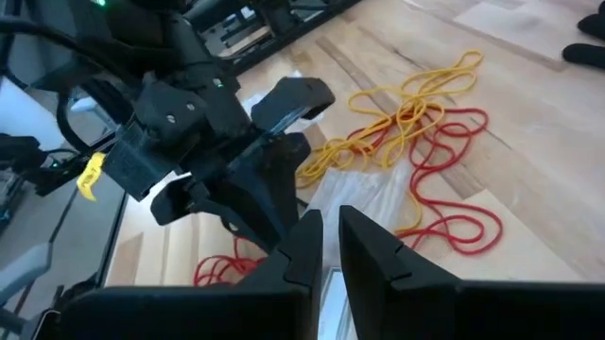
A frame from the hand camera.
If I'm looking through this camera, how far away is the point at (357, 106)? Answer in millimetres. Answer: Looks like 370 millimetres.
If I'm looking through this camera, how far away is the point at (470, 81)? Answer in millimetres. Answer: Looks like 312 millimetres.
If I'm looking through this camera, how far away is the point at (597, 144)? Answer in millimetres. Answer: Looks like 215 millimetres.
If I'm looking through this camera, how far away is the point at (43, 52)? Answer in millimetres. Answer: Looks like 165 millimetres.
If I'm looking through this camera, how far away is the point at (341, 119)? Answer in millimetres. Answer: Looks like 368 millimetres.
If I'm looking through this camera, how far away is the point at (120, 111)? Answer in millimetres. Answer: Looks like 596 millimetres.
